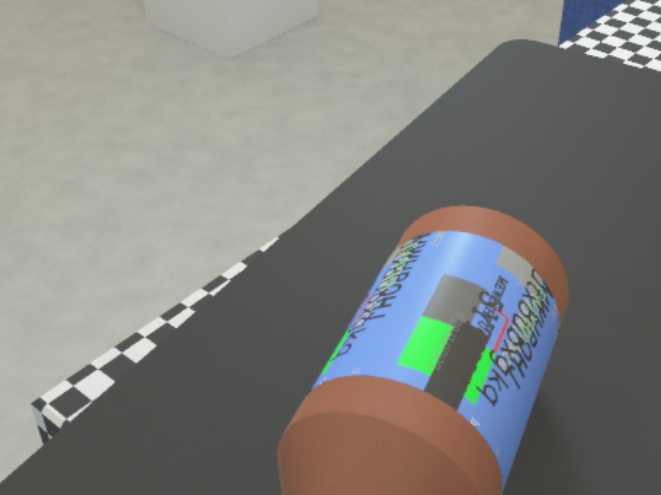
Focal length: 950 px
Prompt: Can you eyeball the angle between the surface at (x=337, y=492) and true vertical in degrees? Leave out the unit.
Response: 55

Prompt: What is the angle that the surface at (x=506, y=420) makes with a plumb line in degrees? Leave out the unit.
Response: 27

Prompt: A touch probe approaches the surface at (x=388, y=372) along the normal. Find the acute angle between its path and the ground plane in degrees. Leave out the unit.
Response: 82

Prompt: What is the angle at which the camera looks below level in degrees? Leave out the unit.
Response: 39

